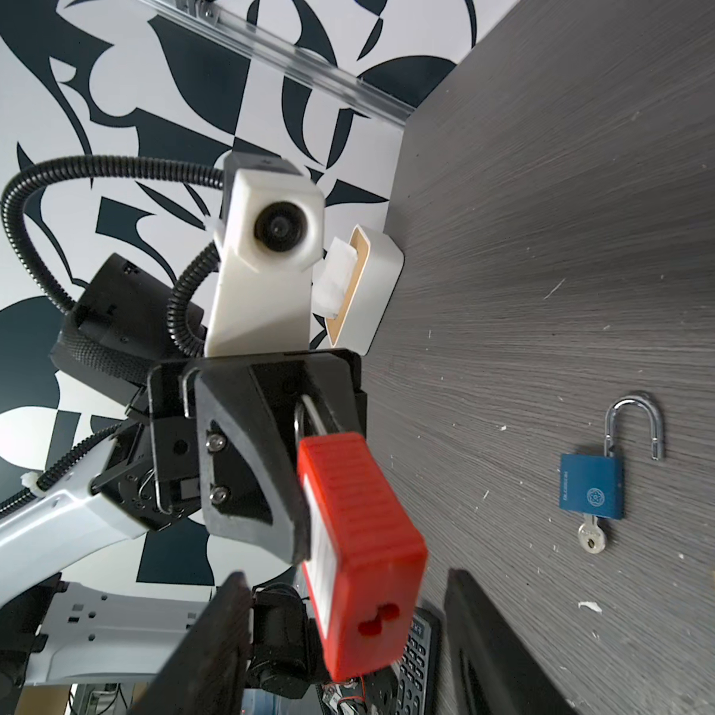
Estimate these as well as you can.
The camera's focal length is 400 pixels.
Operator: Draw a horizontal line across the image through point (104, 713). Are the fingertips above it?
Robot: Yes.
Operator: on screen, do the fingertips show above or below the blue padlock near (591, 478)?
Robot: Below.
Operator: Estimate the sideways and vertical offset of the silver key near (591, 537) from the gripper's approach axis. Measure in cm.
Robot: Right by 15 cm, down by 12 cm.
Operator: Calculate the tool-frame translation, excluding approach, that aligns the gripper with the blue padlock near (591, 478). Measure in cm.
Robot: Right by 15 cm, down by 9 cm.
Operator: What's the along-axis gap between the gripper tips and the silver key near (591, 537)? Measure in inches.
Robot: Approximately 5 in.
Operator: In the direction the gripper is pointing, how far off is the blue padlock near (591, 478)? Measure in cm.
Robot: Approximately 13 cm.
